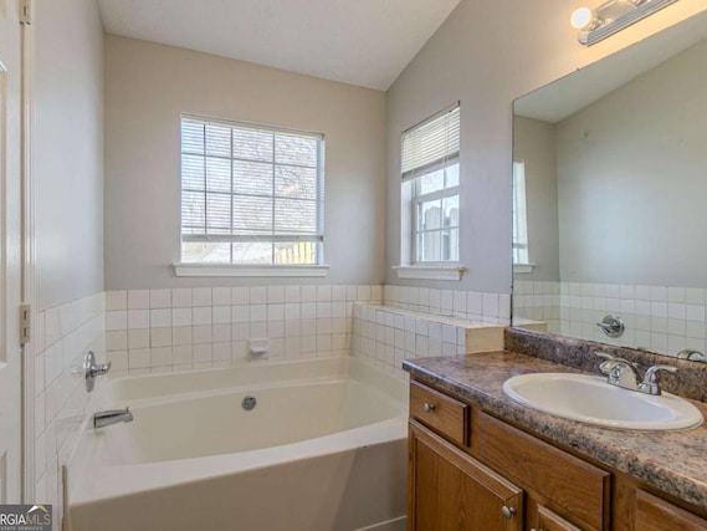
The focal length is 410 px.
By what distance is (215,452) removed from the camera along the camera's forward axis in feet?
8.03

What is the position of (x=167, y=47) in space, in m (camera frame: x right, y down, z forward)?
(-1.13, -1.32, 2.52)

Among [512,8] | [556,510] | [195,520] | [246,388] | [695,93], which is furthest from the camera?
[246,388]

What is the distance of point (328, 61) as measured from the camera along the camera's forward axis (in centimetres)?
273

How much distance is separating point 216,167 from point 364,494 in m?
2.10

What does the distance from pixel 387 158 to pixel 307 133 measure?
615 mm

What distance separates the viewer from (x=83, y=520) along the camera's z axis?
140cm

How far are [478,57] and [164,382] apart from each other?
2610 millimetres

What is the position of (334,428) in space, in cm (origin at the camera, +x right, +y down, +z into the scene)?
(-12, 108, 271)

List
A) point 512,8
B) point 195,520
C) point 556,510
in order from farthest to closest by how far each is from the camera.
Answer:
point 512,8 → point 195,520 → point 556,510

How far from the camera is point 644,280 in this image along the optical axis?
1.41 metres

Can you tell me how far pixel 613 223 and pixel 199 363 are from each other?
7.82 ft

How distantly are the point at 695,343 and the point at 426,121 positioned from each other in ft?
6.30

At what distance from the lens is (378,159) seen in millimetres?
3077

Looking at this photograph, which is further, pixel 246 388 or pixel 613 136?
pixel 246 388

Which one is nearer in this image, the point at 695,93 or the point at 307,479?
the point at 695,93

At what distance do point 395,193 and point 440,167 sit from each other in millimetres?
483

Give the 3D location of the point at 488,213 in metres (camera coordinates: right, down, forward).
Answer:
(0.71, -0.27, 2.10)

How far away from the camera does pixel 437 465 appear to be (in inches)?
54.2

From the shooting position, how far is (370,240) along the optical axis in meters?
3.06

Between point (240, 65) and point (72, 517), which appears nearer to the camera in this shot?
point (72, 517)

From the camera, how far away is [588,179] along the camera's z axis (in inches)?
64.5

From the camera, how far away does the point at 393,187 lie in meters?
2.98
